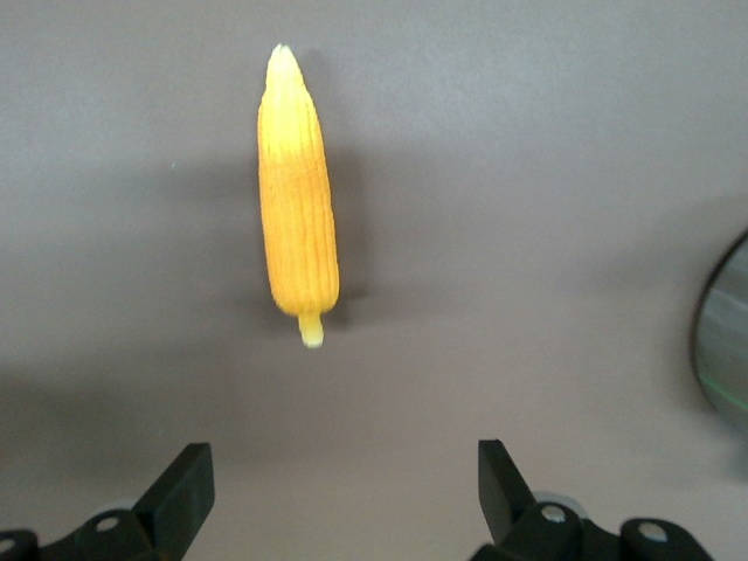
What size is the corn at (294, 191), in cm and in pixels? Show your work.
Real size ≈ 21.4 cm
Opposite edges: (279, 46), (311, 347)
Apparent size = √((311 - 279)² + (347 - 46)²) = 303 px
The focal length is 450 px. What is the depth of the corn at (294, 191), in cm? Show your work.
Distance from the camera = focal length × real size / apparent size = 450 × 21.4 / 303 = 31.8 cm
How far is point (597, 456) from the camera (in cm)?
40.5
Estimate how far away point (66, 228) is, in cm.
34.2
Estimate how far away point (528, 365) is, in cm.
37.5
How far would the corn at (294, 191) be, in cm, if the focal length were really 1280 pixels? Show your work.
Distance from the camera = focal length × real size / apparent size = 1280 × 21.4 / 303 = 90.4 cm
